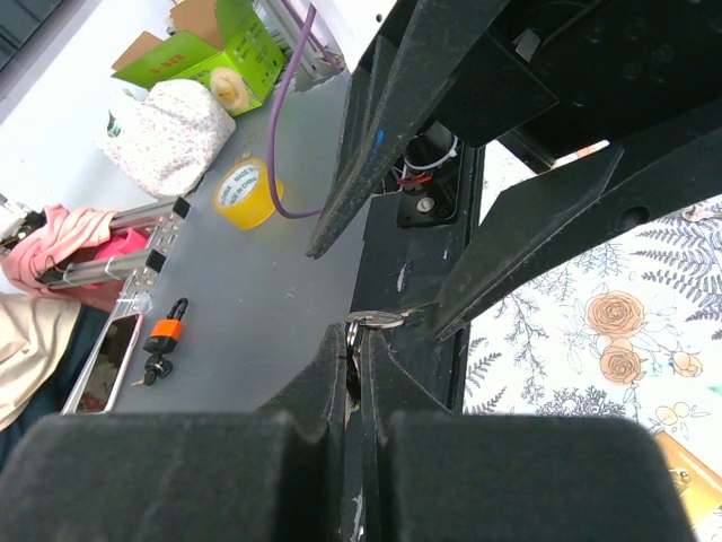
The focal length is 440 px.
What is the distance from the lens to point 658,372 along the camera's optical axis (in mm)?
306

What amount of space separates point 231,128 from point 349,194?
0.77 meters

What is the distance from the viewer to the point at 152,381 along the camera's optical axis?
0.57 m

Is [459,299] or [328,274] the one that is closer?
[459,299]

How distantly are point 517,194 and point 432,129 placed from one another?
0.33 m

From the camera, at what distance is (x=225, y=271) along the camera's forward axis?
622 millimetres

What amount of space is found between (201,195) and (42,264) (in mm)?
337

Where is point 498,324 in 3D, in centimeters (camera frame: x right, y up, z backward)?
(11.8, -4.2, -38.2)

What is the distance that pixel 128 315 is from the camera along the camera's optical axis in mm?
679

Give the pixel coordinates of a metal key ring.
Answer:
[378, 320]

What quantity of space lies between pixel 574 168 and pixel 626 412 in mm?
235

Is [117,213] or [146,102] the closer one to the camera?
[146,102]

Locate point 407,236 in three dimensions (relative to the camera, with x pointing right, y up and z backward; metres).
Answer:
(0.051, 0.043, -0.486)

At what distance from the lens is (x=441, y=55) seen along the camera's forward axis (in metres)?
0.11

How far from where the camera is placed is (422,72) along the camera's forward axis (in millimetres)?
116

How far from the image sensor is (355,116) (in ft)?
0.55

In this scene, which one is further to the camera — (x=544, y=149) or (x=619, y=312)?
(x=619, y=312)

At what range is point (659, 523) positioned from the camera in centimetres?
2.9
